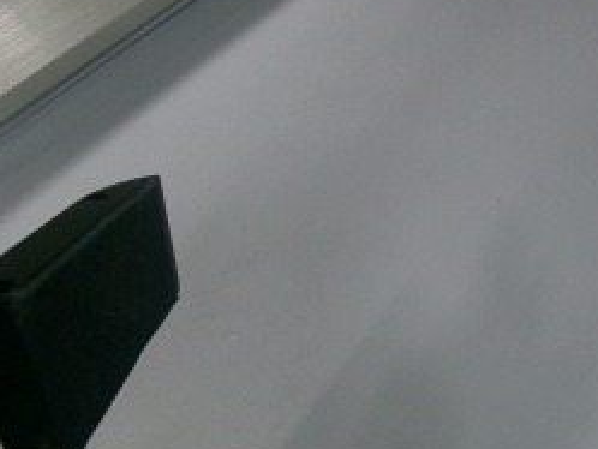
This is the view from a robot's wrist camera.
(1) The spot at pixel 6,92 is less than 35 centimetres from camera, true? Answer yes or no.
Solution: yes
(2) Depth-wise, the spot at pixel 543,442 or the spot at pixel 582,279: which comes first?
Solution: spot at pixel 543,442
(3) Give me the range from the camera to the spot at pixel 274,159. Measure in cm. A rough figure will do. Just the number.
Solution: 20
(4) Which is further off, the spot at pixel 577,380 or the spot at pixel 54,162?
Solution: spot at pixel 54,162
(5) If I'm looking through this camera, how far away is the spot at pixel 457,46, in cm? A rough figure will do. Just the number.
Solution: 21
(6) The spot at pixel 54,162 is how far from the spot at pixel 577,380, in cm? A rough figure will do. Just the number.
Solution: 20
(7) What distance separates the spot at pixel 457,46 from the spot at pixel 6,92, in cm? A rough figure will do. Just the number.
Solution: 19
